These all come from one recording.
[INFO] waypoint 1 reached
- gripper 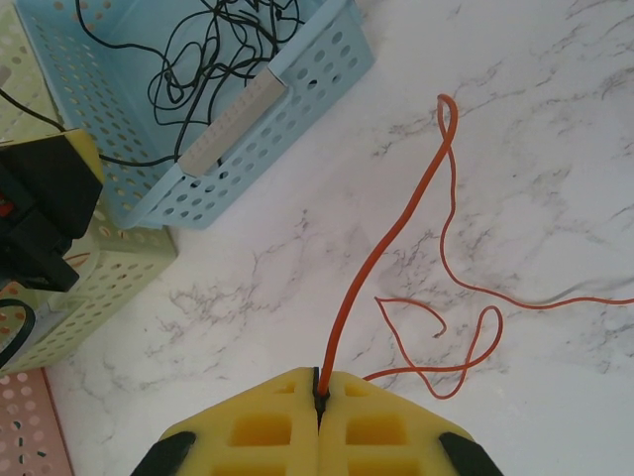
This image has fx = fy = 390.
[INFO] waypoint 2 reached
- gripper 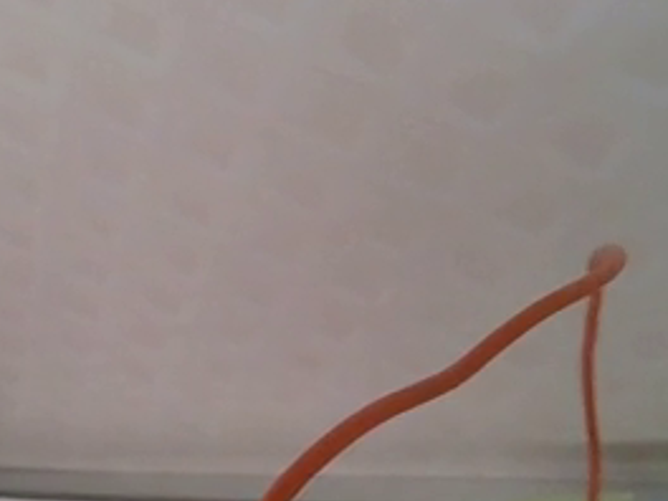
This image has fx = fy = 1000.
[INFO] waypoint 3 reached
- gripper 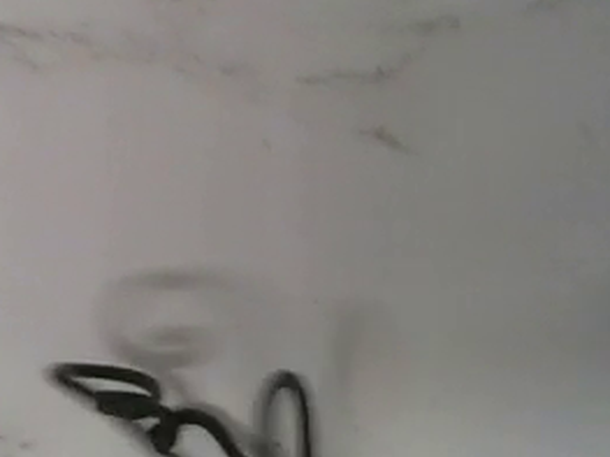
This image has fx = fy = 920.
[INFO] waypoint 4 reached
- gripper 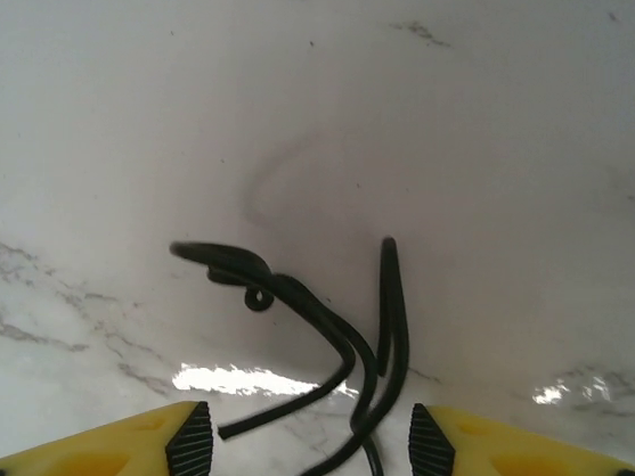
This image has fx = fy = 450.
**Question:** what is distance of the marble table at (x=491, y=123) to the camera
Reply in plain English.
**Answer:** 86 mm.

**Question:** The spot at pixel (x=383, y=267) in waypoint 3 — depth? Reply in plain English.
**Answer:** It's roughly 165 mm from the lens.

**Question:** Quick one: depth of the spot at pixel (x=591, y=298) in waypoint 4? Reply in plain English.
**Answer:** Roughly 89 mm.

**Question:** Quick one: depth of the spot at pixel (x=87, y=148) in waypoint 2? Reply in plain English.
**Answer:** Roughly 491 mm.

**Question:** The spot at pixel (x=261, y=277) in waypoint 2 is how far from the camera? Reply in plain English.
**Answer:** It's roughly 541 mm from the lens.

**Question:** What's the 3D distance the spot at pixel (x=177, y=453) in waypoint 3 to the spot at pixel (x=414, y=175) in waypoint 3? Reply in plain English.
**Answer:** About 66 mm, straight-line.

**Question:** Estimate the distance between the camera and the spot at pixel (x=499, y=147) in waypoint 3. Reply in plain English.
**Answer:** Approximately 162 mm.

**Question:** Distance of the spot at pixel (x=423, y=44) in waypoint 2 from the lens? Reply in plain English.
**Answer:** About 403 mm from the camera.

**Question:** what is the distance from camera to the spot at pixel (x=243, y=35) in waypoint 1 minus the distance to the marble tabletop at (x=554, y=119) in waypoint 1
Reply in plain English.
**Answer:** The spot at pixel (x=243, y=35) in waypoint 1 sits 107 mm further back.

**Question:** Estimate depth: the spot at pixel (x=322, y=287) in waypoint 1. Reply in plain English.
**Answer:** About 278 mm from the camera.

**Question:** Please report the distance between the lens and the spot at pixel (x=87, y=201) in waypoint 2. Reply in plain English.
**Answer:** The spot at pixel (x=87, y=201) in waypoint 2 sits about 524 mm away.

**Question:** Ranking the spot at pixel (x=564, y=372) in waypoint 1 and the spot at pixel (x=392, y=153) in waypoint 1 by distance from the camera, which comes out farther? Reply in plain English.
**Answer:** That's the spot at pixel (x=392, y=153) in waypoint 1.

